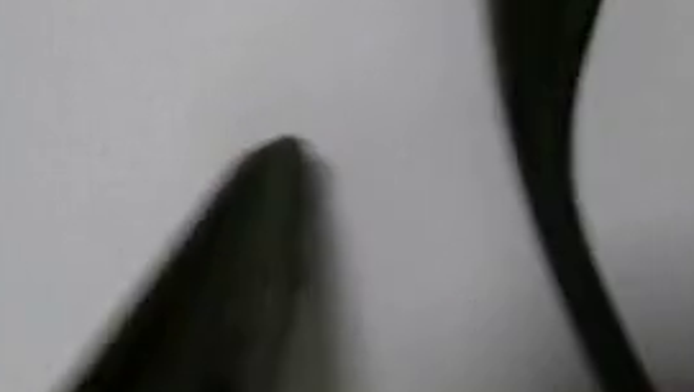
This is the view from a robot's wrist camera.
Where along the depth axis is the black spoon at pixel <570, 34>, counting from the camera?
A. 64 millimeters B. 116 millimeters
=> B
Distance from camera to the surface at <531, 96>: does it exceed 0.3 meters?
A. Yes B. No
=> B
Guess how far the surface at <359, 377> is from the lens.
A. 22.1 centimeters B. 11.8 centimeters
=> B
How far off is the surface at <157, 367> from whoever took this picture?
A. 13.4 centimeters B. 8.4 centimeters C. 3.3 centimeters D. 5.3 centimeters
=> B
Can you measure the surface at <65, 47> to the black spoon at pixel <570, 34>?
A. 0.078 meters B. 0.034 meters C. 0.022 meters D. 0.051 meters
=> A
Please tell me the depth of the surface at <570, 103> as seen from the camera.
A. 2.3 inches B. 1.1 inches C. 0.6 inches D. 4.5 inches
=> D
